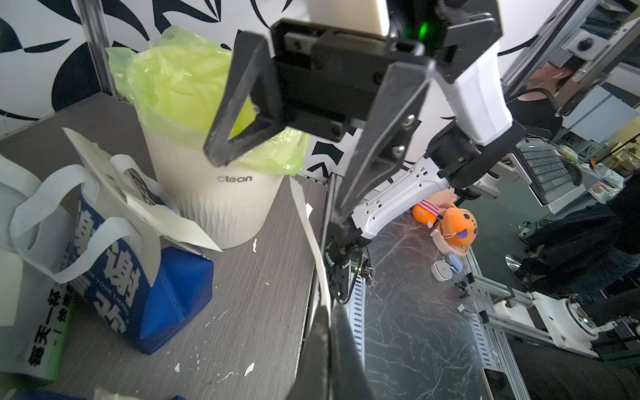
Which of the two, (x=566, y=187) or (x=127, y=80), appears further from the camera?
(x=566, y=187)

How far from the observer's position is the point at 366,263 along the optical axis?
0.612m

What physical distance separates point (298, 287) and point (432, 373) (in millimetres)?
346

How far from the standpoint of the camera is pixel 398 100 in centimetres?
11.1

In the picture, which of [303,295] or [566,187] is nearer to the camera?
[303,295]

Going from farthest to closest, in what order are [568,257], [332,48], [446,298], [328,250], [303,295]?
[568,257] → [446,298] → [328,250] → [303,295] → [332,48]

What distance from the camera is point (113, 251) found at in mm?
272

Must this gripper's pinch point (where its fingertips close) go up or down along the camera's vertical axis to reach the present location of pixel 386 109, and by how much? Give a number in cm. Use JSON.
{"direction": "up", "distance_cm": 8.9}

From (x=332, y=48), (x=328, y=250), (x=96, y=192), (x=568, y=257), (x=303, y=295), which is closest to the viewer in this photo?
(x=332, y=48)

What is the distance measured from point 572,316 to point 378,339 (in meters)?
0.641

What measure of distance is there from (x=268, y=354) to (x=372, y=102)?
17.49 inches

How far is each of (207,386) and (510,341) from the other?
0.770 m

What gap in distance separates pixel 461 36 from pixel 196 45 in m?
0.405

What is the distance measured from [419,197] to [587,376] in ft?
2.600

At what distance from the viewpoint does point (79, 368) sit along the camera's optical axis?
1.024 feet

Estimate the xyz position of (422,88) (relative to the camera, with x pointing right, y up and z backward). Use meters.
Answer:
(0.048, 0.049, -0.112)

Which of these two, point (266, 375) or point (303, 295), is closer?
point (266, 375)

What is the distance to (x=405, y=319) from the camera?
0.557 m

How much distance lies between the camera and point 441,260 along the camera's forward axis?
0.691m

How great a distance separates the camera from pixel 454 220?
2.344 feet

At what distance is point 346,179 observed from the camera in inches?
4.47

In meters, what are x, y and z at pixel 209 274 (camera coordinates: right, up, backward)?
(-0.181, -0.118, -0.345)

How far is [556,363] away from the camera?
0.637m

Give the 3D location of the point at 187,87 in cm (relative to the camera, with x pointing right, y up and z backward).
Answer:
(-26.3, 18.6, -42.3)

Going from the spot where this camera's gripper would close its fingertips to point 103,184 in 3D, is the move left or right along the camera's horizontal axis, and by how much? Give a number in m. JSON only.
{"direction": "left", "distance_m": 0.243}

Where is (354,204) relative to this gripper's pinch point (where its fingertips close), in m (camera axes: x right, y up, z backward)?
(0.015, 0.044, -0.026)

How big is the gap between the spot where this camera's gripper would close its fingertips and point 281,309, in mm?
420
